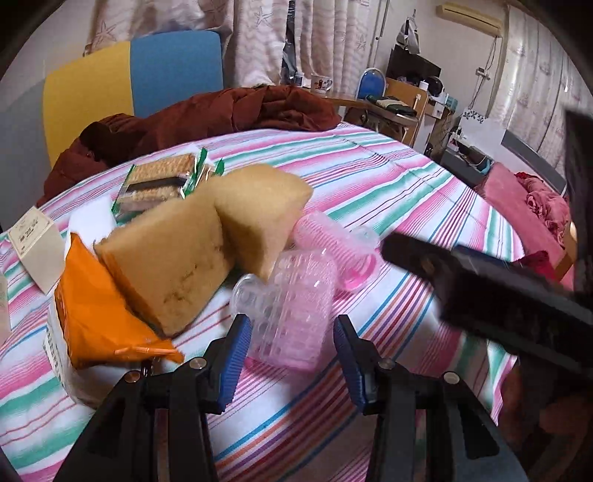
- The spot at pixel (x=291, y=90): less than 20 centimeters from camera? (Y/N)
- N.
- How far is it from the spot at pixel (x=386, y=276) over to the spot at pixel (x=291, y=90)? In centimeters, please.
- 41 centimeters.
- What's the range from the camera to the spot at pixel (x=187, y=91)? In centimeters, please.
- 62 centimeters.
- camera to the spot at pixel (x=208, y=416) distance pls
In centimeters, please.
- 10 centimeters.
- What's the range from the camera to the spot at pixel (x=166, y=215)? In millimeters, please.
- 105 millimeters.
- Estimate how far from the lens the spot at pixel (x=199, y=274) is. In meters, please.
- 0.12 meters.
